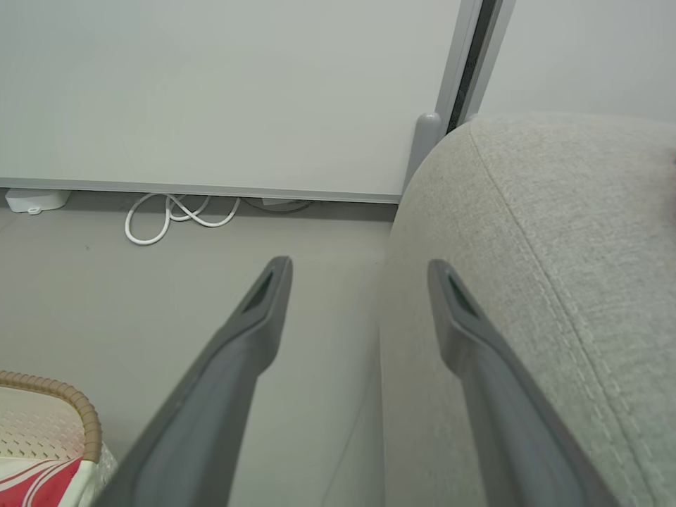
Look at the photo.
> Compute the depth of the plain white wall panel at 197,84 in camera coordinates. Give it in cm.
Looks like 51.7 cm.
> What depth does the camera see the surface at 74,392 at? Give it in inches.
10.8 in from the camera.
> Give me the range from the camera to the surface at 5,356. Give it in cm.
46.0 cm.
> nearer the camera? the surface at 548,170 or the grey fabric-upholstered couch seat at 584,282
The grey fabric-upholstered couch seat at 584,282 is nearer.
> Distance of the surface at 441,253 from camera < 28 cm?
Yep
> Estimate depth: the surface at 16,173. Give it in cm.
61.0 cm.
